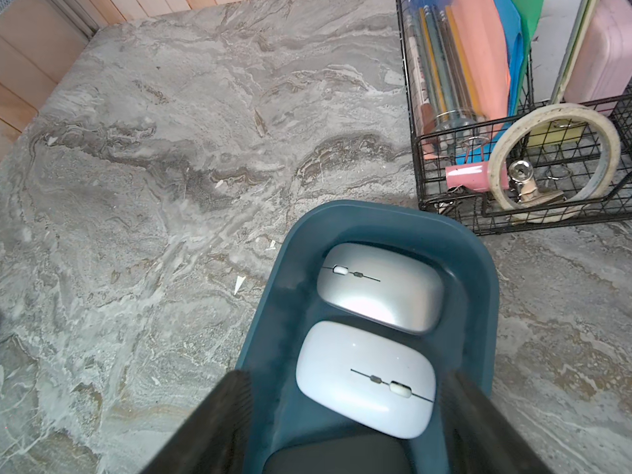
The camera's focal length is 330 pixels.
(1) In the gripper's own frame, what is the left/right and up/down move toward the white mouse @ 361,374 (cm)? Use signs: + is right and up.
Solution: [0.9, -13.1]
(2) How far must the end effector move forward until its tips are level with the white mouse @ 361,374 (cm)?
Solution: 10.3
